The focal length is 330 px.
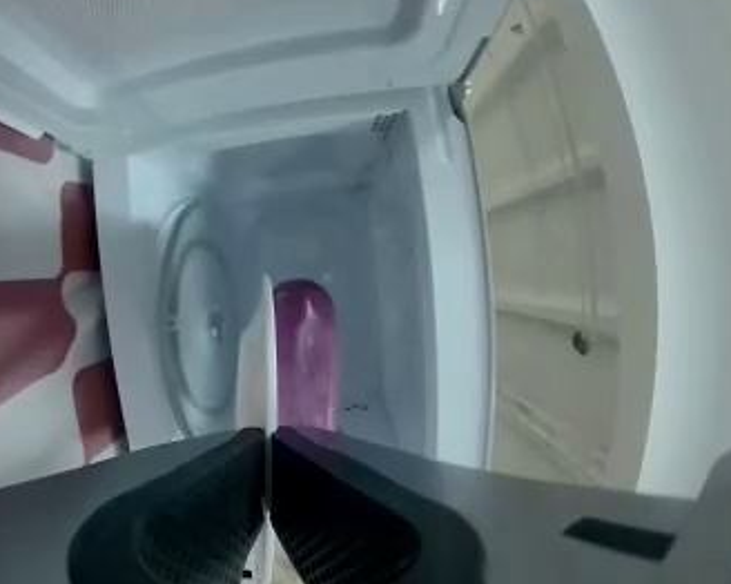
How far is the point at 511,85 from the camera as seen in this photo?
4.071 meters

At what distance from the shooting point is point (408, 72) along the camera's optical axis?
159 millimetres

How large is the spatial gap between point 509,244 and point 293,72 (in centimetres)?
553.5

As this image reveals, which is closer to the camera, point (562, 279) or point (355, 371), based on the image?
point (355, 371)

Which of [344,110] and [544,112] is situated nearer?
[344,110]

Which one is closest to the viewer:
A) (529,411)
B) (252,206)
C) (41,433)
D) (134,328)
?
(41,433)

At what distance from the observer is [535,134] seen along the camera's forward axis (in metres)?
3.963

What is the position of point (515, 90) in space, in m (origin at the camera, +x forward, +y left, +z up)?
(4.029, -2.098, 2.534)

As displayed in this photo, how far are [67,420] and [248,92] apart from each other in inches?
10.05

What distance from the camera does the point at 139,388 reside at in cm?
21.9

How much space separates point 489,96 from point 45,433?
5812mm

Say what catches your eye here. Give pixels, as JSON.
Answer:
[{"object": "eggplant", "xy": [301, 351]}]

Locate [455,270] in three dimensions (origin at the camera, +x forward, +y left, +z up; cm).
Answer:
(20.1, -5.3, 1.2)

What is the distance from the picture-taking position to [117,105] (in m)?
0.136

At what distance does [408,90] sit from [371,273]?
27.6 cm

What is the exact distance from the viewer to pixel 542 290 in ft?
14.634

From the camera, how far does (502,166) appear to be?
4914 mm

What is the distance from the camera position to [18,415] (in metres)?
0.131
